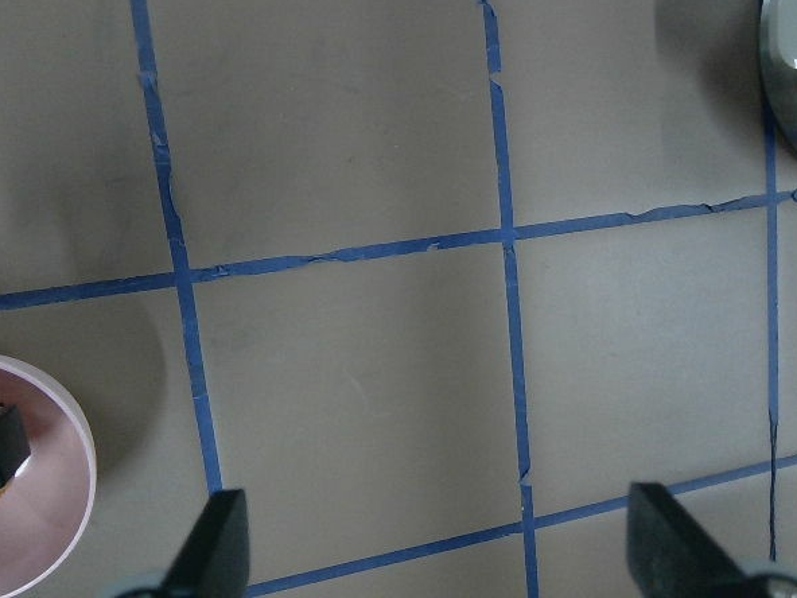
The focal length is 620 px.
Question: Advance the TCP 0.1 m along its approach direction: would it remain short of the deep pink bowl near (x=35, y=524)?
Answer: Yes.

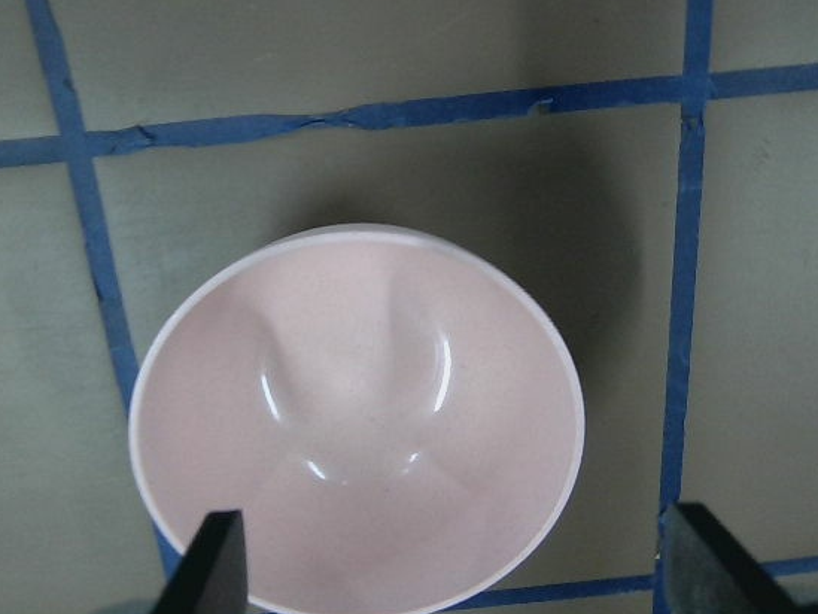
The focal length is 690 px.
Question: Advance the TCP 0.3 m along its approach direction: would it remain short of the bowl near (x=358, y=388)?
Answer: No.

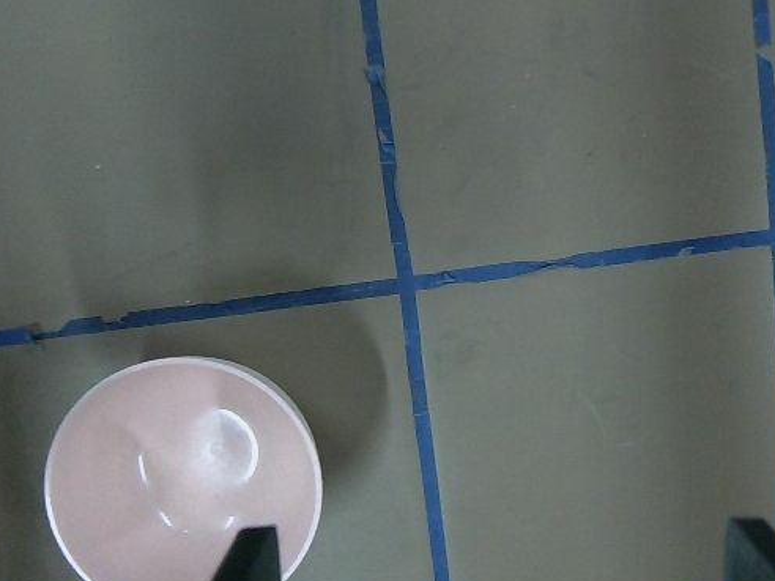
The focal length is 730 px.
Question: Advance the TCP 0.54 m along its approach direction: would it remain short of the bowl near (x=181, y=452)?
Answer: No.

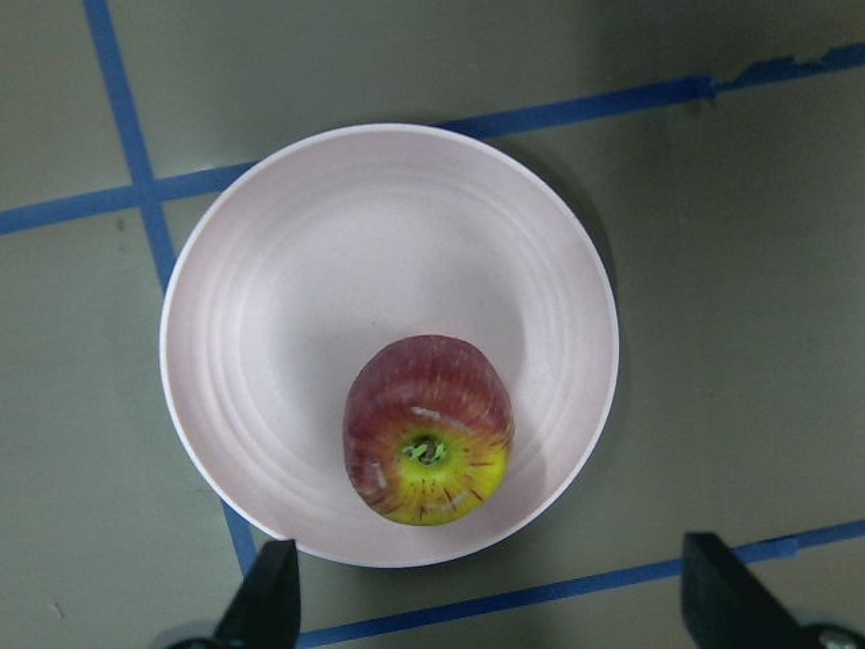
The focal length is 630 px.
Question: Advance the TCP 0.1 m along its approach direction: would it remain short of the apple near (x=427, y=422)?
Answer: No.

